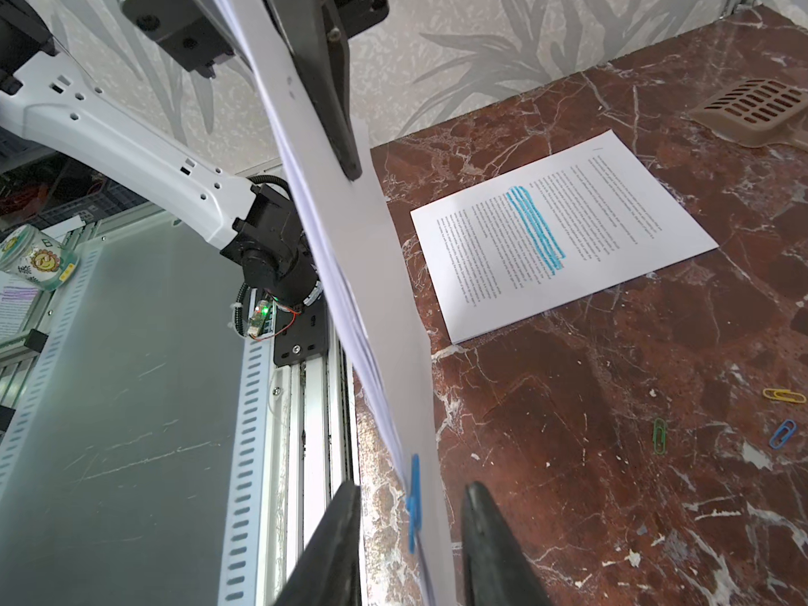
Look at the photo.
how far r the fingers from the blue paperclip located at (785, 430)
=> 15.0 in
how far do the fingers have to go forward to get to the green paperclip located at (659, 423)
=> 7.5 in
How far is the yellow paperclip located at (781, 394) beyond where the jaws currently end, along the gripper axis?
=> 7.5 in
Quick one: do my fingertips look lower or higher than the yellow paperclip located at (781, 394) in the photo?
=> lower
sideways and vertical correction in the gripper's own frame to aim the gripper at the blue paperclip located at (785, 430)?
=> 12.0 in to the right and 6.1 in down
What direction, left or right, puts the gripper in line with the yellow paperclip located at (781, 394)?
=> right
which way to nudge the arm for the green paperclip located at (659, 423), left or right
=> right
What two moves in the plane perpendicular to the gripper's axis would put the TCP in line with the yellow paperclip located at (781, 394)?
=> 12.4 in to the right and 5.5 in down
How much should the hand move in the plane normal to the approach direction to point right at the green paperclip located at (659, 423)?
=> 8.6 in to the right and 6.7 in down
